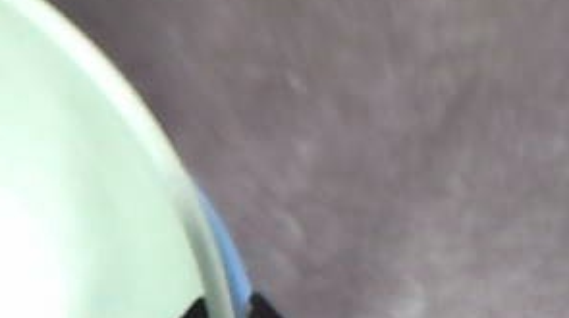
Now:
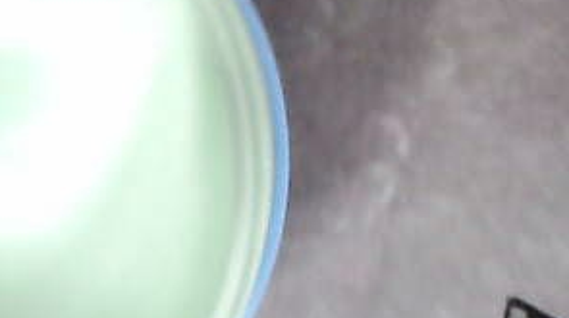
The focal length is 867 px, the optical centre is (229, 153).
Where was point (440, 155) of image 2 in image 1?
out of view
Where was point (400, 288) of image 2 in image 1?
out of view
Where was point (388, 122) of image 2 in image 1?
out of view
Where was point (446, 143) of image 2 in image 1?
out of view
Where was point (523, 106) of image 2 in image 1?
out of view
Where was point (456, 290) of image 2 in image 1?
out of view
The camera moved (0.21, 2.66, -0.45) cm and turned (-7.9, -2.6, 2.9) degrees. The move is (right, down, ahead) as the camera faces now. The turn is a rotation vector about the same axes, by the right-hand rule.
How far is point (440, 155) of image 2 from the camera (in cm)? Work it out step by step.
Match in image 1: out of view, so can't triangulate
Depth by eye ≈ 21.8 cm
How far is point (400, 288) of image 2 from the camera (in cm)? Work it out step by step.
Match in image 1: out of view, so can't triangulate
Depth by eye ≈ 22.1 cm
